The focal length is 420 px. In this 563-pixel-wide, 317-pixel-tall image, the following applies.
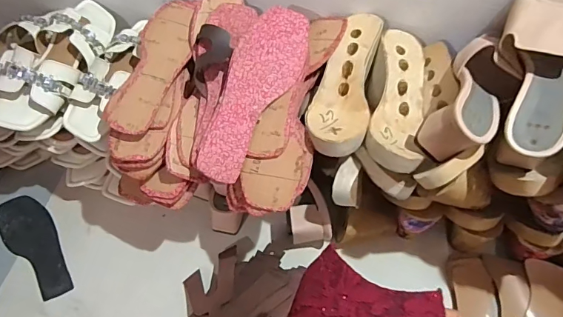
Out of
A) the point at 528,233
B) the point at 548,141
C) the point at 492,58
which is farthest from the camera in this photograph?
the point at 528,233

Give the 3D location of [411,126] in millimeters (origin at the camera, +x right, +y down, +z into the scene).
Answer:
(168, -40, 593)

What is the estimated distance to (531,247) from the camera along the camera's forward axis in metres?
0.623

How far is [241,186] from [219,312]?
0.175 meters

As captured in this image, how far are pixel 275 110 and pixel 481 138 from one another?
24.2 cm

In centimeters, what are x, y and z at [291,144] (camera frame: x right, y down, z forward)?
(1.0, -1.6, 54.9)

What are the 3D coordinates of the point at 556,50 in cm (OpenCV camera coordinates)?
(29.4, -11.4, 51.7)

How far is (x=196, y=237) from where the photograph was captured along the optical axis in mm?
667

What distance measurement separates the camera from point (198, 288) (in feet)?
1.983

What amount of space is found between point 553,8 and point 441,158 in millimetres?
202

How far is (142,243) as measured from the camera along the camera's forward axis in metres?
0.654

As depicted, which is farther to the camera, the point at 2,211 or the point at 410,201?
the point at 2,211

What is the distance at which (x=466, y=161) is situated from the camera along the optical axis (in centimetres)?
52.3

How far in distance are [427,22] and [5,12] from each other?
2.921ft

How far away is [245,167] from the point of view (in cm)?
54.9

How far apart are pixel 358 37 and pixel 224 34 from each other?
19.1 cm

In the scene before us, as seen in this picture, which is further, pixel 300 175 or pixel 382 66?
pixel 382 66

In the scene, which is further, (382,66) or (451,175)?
(382,66)

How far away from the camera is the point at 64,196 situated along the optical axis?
689 mm

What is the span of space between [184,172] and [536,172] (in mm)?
415

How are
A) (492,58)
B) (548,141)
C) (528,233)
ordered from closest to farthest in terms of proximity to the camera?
(548,141), (492,58), (528,233)

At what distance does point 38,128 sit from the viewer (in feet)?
1.897

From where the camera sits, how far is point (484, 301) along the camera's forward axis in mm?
636
